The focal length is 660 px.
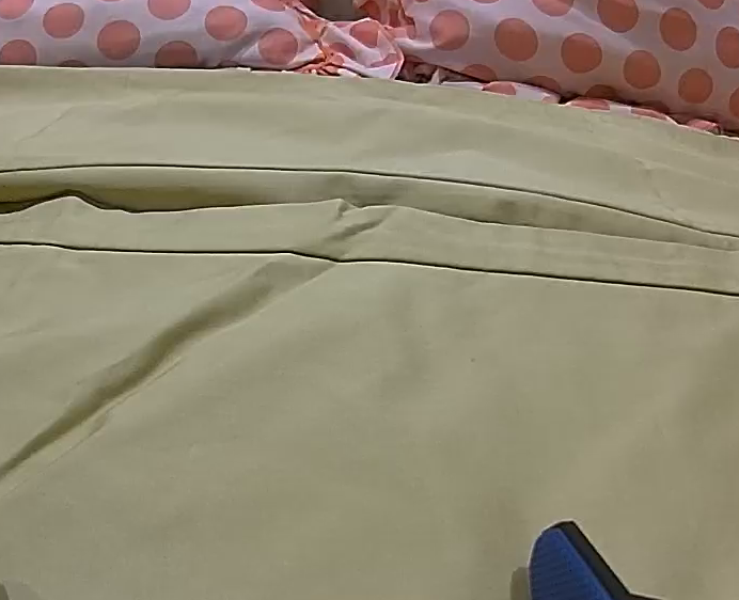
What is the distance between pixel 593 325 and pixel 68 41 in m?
0.367

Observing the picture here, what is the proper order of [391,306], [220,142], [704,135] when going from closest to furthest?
[391,306] → [220,142] → [704,135]

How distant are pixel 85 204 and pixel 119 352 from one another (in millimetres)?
95

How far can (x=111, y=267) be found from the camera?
7.48 inches

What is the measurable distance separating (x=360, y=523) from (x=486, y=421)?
4.3cm

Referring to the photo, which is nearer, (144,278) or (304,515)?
(304,515)

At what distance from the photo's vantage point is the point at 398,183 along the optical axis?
236mm

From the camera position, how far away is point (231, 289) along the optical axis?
182mm

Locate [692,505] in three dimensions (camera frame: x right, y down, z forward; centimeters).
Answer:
(7.5, 4.4, 13.2)

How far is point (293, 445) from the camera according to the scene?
0.136 metres

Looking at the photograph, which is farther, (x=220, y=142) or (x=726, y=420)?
(x=220, y=142)

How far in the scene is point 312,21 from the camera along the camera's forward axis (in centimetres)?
44.5

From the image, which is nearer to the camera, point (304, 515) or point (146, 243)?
point (304, 515)

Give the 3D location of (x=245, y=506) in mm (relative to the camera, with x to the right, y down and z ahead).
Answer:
(-23, 40, 120)

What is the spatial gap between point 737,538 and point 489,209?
0.466ft

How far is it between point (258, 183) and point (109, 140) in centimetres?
9.8

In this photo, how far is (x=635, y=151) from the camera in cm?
32.4

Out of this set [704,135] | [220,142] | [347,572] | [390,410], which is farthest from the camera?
[704,135]

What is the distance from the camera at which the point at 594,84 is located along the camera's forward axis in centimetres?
40.2

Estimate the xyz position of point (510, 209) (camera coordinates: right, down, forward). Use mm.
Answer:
(51, -33, 233)

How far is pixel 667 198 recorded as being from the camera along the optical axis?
277 mm

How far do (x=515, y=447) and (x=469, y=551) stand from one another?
3.2 centimetres

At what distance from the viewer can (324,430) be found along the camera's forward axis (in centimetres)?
14.1
